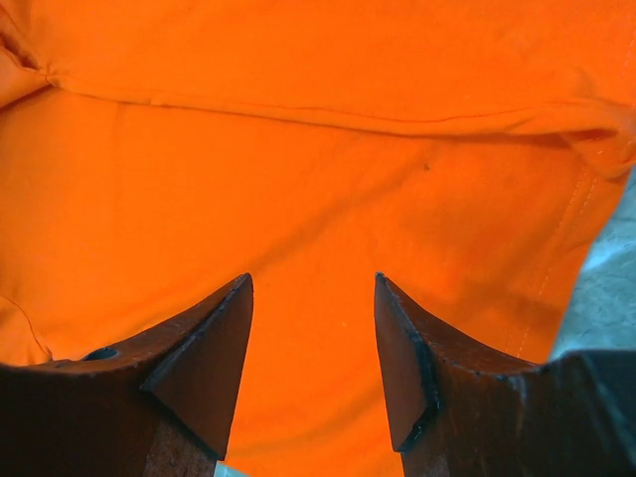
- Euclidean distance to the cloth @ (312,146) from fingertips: 107 mm
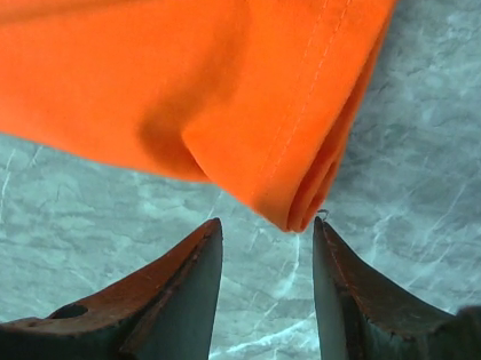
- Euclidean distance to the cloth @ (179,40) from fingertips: 68 mm
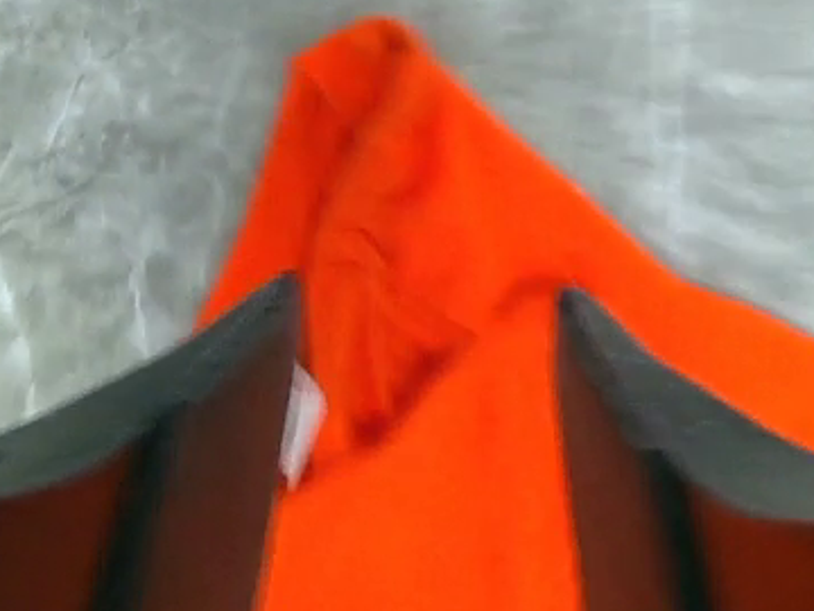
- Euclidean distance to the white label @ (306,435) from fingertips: 149 mm
